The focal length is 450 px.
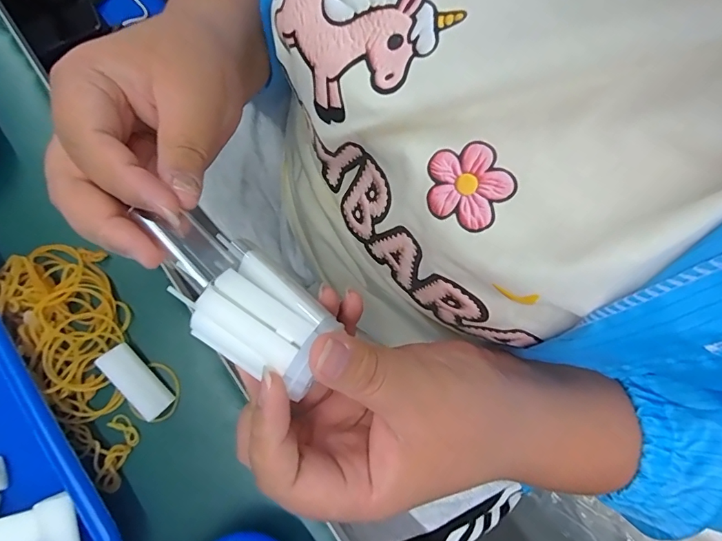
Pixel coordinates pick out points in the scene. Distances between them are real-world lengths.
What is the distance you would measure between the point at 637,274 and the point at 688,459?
12.6 centimetres

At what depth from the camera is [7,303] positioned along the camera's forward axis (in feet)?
0.785

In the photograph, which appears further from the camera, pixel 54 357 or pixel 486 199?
pixel 54 357

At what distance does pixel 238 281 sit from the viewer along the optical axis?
0.181 meters

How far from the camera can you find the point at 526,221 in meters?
0.177

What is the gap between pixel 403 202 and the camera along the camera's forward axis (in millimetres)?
210

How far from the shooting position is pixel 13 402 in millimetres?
239

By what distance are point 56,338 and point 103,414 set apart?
5.2cm

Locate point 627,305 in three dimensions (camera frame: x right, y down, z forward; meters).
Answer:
(0.089, 0.012, 0.161)

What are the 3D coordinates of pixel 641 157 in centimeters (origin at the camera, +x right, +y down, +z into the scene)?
(9.1, -3.7, 15.6)

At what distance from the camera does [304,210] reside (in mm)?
349

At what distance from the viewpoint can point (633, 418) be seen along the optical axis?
232 mm

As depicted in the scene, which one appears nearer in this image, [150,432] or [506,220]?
[506,220]

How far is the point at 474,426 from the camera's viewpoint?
194 mm

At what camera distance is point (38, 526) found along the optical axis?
0.211m

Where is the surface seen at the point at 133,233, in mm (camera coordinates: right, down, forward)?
(-95, -15, 178)

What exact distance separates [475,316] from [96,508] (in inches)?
8.40

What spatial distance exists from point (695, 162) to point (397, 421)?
0.429 ft

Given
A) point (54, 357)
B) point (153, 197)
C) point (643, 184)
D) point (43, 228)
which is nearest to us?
point (643, 184)

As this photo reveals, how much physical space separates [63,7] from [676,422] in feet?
2.617

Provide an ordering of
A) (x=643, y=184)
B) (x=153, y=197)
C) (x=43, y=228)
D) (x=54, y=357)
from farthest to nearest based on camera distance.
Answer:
(x=43, y=228) > (x=54, y=357) > (x=153, y=197) > (x=643, y=184)

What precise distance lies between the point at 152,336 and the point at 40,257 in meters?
0.088

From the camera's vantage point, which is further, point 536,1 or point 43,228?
point 43,228
